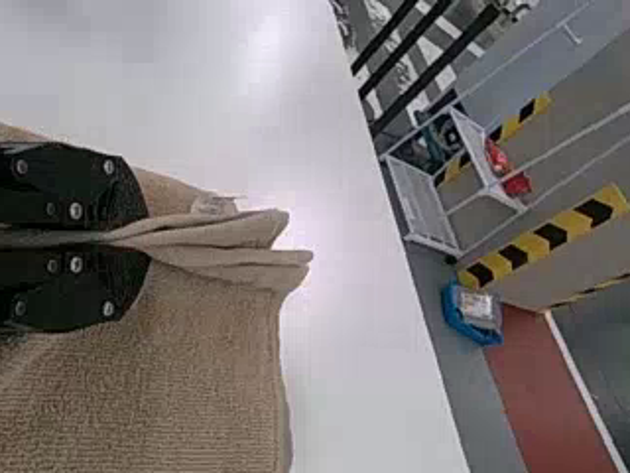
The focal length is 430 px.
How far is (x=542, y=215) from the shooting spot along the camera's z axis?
6.548 feet

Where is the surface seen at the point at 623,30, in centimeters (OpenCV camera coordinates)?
(130.7, -87.6, 186.8)

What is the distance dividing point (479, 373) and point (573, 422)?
75.0 cm

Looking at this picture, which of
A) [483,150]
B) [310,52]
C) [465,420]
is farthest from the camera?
[483,150]

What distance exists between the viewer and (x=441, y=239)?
2.201 m

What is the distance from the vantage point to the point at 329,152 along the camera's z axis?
1.689ft

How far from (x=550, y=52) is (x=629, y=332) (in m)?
2.597

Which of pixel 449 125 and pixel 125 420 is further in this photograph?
pixel 449 125

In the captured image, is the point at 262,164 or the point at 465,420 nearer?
the point at 262,164

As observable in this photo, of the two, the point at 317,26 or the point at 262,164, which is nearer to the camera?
the point at 262,164

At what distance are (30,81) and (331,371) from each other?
12.53 inches

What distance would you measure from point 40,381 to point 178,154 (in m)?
0.222

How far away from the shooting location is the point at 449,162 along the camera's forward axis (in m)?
2.499

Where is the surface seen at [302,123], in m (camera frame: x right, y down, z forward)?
(-0.016, -0.136, 0.515)

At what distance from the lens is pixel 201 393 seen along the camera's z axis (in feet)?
0.742

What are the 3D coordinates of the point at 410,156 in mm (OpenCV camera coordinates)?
(589, -496, 2690)

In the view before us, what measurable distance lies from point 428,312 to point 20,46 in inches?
72.64

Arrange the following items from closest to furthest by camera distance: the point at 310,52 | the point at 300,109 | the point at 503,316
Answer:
1. the point at 300,109
2. the point at 310,52
3. the point at 503,316

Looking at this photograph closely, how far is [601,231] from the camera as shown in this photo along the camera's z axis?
6.352 feet

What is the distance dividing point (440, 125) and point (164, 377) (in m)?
2.746

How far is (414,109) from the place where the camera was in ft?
10.060

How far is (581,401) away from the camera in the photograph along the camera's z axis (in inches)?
95.22

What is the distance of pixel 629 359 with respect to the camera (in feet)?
10.525
